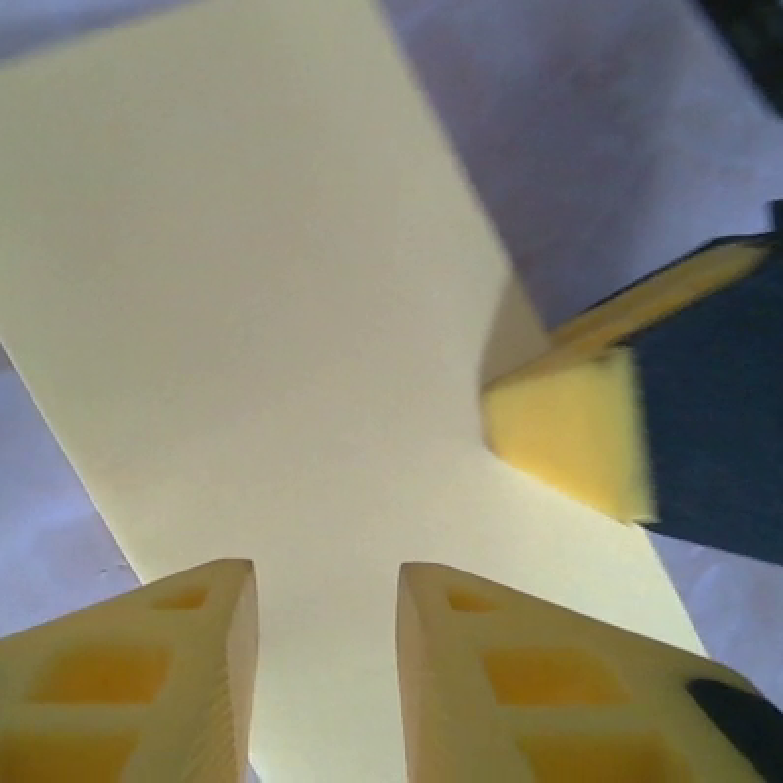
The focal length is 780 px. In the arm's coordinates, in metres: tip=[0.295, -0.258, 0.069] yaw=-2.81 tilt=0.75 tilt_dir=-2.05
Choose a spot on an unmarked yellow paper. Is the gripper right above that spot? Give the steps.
Unmarked yellow paper: pixel (209, 221)
Going straight down, the gripper lands at: (148, 511)
Offset right in the picture ≈ 0.010 m
Offset up in the picture ≈ 0.055 m
Picture right, in the arm's axes = (cos(yaw), sin(yaw)) = (cos(-2.81), sin(-2.81)) = (-0.946, -0.326)
Picture up, in the arm's axes = (-sin(yaw), cos(yaw)) = (0.326, -0.946)
Move = offset right * picture right + offset up * picture up = 0.010 * (-0.946, -0.326) + 0.055 * (0.326, -0.946) = (0.008, -0.055) m
Target = tip + move = (0.295, -0.258) + (0.008, -0.055) = (0.303, -0.313) m
Length of the move = sqrt(0.008^2 + (-0.055)^2) = 0.056 m
Lined up (within 0.02 m)? 0.056 >= 0.02, so no
